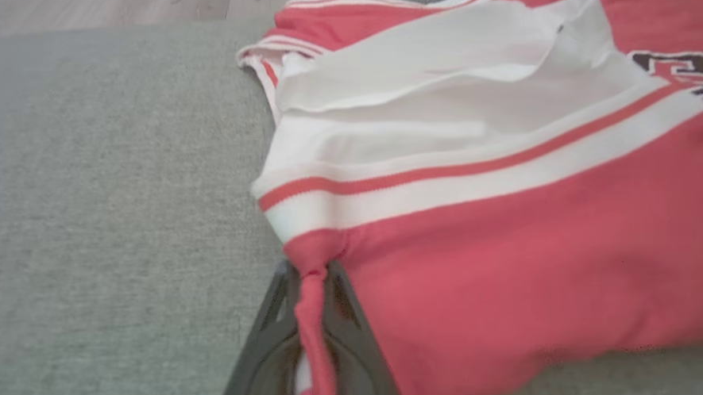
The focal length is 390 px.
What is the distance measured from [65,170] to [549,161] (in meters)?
0.159

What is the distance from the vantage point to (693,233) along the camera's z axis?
0.344 ft

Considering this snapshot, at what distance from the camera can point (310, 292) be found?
8.5cm

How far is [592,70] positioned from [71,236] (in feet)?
0.570

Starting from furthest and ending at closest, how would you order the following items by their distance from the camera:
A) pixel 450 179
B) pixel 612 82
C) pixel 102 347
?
pixel 612 82, pixel 450 179, pixel 102 347

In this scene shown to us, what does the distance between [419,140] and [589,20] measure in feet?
0.254

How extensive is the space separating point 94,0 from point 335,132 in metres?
1.283

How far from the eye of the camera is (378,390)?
6.3 centimetres

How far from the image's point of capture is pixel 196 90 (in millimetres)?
166

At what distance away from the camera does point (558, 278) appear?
97mm

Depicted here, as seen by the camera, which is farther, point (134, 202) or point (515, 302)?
point (134, 202)

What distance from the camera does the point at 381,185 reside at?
0.112m

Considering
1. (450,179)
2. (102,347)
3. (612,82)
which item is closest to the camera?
(102,347)

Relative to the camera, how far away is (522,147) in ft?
0.405

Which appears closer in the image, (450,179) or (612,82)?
(450,179)

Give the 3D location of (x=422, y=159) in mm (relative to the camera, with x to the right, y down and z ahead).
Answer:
(21, -11, 119)

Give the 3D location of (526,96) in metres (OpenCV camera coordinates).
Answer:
(0.053, -0.031, 0.129)

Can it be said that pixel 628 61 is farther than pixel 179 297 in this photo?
Yes

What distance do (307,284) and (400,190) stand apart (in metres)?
0.040

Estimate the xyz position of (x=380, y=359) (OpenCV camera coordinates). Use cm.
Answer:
(0.5, 3.0, 6.9)

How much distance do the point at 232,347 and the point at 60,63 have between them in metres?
0.189

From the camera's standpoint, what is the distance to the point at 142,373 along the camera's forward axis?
8.3 centimetres

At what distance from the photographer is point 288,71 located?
0.458ft
